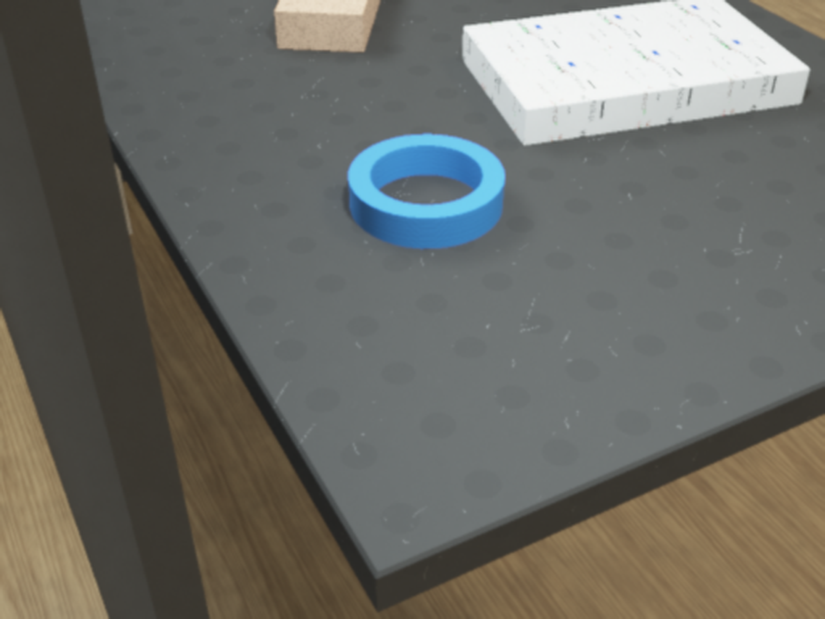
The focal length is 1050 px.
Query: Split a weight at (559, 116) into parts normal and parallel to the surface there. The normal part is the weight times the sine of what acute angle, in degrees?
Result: 0
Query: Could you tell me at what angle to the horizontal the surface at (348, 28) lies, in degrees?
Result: 90
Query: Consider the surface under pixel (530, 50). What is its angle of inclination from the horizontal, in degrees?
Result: 0
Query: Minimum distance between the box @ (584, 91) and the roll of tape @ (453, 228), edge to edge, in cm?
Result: 5.4
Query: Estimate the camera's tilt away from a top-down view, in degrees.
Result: 51
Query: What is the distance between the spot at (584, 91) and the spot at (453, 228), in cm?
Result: 18.5
